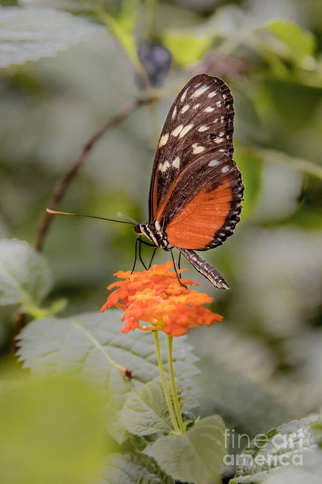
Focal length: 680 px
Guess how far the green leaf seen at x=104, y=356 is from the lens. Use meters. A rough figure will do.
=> 0.19 meters
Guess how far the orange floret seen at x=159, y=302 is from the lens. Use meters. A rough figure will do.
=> 0.17 meters
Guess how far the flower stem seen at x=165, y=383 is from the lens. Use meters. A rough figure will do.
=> 0.17 meters
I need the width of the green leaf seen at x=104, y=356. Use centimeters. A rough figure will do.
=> 4 centimeters
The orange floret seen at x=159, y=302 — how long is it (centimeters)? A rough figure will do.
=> 3 centimeters
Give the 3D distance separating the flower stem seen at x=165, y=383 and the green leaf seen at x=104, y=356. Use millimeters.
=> 31 millimeters
